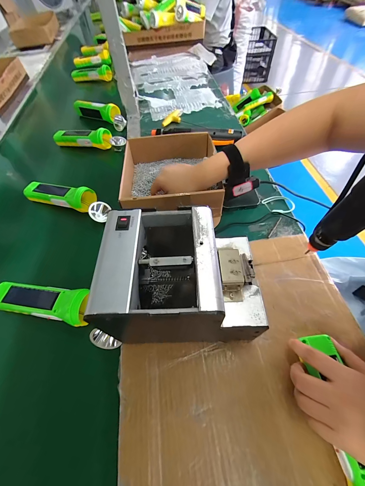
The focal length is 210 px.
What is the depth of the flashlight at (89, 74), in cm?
86.9
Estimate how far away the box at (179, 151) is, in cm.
44.7
